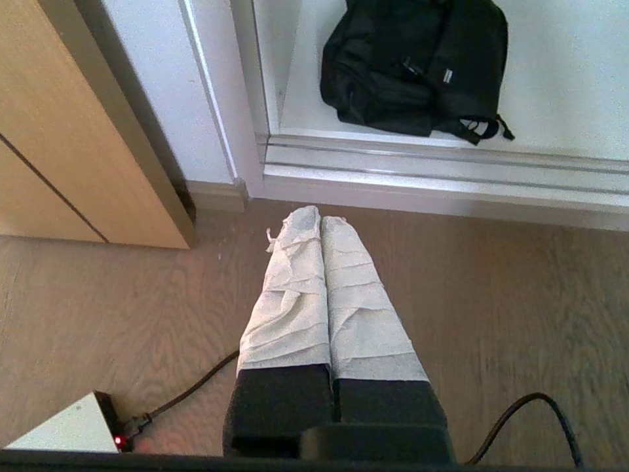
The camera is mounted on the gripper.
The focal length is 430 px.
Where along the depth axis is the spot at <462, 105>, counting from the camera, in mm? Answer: about 767 mm
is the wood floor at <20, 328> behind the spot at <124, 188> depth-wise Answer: yes
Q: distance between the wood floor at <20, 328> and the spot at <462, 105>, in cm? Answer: about 87.7 cm
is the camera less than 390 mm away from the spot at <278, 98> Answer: no
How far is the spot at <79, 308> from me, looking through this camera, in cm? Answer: about 72.5 cm
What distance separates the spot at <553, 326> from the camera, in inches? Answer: about 29.1 in
